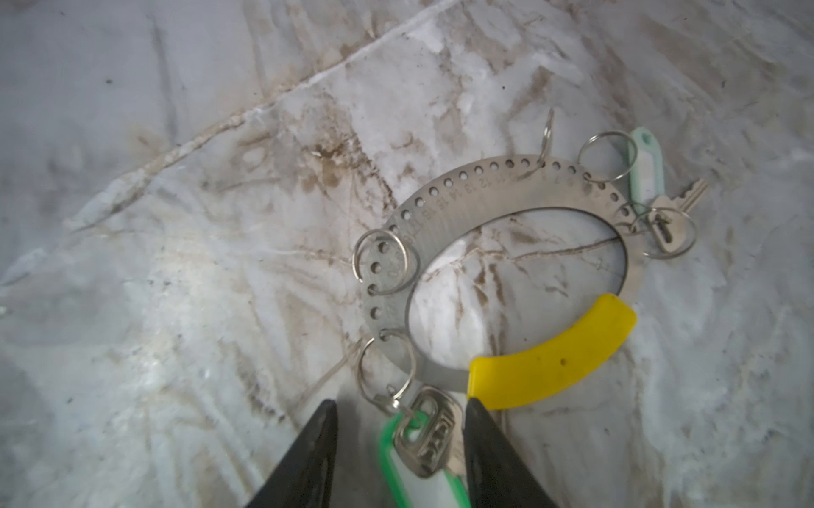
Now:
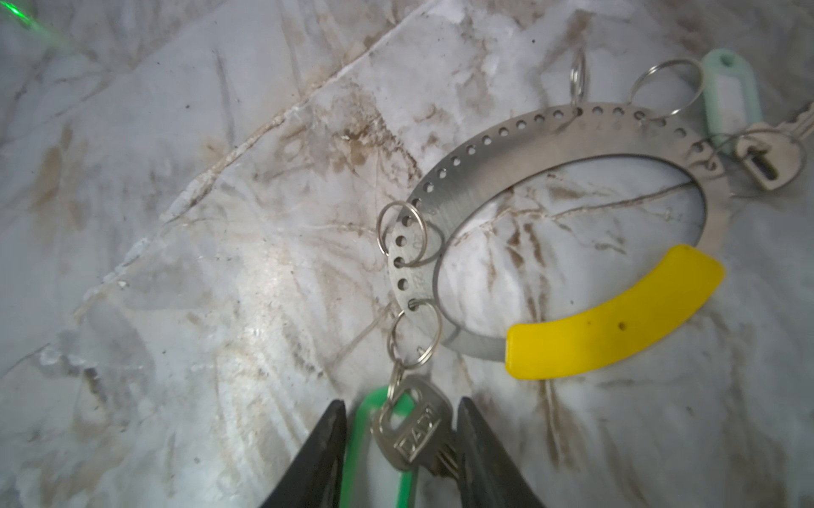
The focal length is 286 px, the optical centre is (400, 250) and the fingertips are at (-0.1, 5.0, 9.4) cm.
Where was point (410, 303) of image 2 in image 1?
[381, 333]
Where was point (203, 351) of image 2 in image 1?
[129, 397]
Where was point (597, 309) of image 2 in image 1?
[544, 346]
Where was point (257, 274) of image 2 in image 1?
[206, 303]
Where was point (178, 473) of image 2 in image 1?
out of view
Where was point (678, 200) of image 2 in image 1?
[607, 253]
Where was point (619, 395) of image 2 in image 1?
[558, 422]
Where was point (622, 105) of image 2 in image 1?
[574, 164]
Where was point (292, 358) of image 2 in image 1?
[249, 401]
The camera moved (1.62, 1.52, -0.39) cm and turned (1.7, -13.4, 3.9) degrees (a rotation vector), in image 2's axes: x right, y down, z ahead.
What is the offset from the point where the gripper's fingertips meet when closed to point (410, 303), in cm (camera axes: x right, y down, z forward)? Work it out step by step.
Same point in image 1: (381, 333)
Lens distortion: small
Without the rotation = (381, 333) rotated by (-1.7, 13.4, -3.9) degrees = (455, 342)
Parallax in x = 455 − 410 = 45 px
Pixels from centre = 455 − 400 = 55 px
Depth = (focal length × move right − pixels from centre × move ahead) ÷ parallax = (286 × 1.62 − 55 × (-0.39)) ÷ 45 = (463.32 − (-21.45)) ÷ 45 = 484.77 ÷ 45 = 10.8 cm
Right of the camera = (x − centre x) × depth ÷ focal length = (410 − 400) × 10.8 ÷ 286 = 0.4 cm
Down from the camera = (y − centre y) × depth ÷ focal length = (303 − 250) × 10.8 ÷ 286 = 2.0 cm
Offset = (right, down, depth) − fingertips = (0.4, 2.0, 10.8) − (-0.1, 5.0, 9.4) = (0.5, -3.0, 1.4) cm
Would closing now pinch that exact spot? no
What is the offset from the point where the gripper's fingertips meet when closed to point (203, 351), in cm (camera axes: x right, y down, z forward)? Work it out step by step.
Same point in image 1: (129, 397)
Lens distortion: small
Without the rotation = (129, 397) rotated by (-1.7, 13.4, -3.9) degrees = (240, 397)
Parallax in y = 397 − 351 = 46 px
Pixels from centre = 397 − 250 = 147 px
Depth = (focal length × move down − pixels from centre × move ahead) ÷ parallax = (286 × 1.52 − 147 × (-0.39)) ÷ 46 = (434.72 − (-57.33)) ÷ 46 = 492.05 ÷ 46 = 10.7 cm
Right of the camera ≈ -7.4 cm
Down from the camera ≈ 3.5 cm
Offset = (right, down, depth) − fingertips = (-7.4, 3.5, 10.7) − (-0.1, 5.0, 9.4) = (-7.3, -1.5, 1.3) cm
Would closing now pinch that exact spot? no
